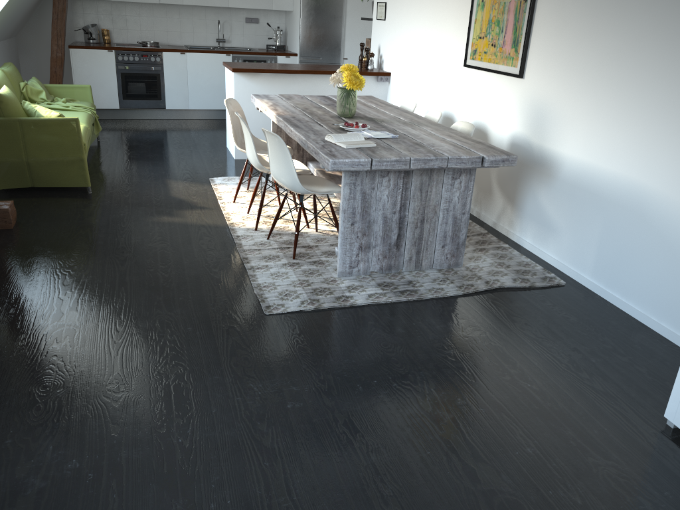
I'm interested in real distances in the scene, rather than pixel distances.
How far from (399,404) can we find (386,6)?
502cm

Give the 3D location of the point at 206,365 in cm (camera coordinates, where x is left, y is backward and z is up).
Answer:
(60, -262, -49)

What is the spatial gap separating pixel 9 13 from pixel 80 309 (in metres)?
4.57

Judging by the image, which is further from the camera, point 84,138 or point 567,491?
point 84,138

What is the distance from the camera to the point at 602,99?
11.2ft

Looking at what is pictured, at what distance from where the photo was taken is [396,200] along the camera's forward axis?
3.46m

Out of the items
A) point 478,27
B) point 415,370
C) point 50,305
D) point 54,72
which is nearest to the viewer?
point 415,370

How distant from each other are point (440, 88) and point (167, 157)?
2.84 meters

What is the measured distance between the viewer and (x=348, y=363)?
2.70m

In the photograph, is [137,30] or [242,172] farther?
[137,30]

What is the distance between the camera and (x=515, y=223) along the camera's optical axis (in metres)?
4.31

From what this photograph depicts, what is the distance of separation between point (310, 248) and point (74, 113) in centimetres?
317

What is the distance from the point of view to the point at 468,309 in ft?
10.7

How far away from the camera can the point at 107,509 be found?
185cm

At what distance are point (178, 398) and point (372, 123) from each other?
2.41 m

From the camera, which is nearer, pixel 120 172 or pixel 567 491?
pixel 567 491

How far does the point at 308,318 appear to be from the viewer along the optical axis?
3.07 metres

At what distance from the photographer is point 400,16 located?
5942 mm

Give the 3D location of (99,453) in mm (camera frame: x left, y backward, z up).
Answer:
(849, -2078, -702)

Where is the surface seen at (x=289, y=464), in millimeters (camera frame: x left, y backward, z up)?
(177, -2080, -740)

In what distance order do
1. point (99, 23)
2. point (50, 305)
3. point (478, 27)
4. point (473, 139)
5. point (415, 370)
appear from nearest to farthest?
point (415, 370)
point (50, 305)
point (473, 139)
point (478, 27)
point (99, 23)

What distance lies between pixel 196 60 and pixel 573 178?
225 inches

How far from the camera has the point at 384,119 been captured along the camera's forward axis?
4267 millimetres
